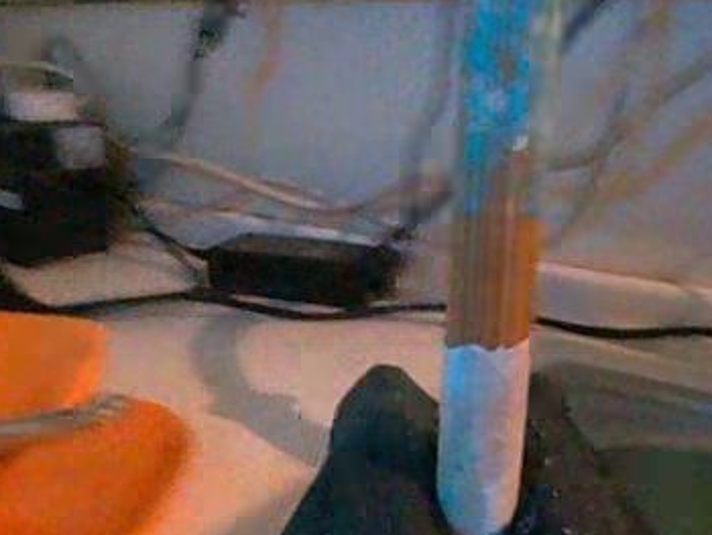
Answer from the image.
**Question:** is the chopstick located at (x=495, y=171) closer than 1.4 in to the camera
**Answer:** No.

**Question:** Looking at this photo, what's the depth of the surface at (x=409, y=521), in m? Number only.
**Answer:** 0.066

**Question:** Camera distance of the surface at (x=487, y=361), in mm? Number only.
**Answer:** 69

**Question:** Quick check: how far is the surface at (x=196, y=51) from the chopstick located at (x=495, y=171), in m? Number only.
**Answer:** 0.610

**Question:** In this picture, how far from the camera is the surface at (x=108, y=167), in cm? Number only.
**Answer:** 70.0

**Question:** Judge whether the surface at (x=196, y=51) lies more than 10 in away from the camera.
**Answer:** Yes.

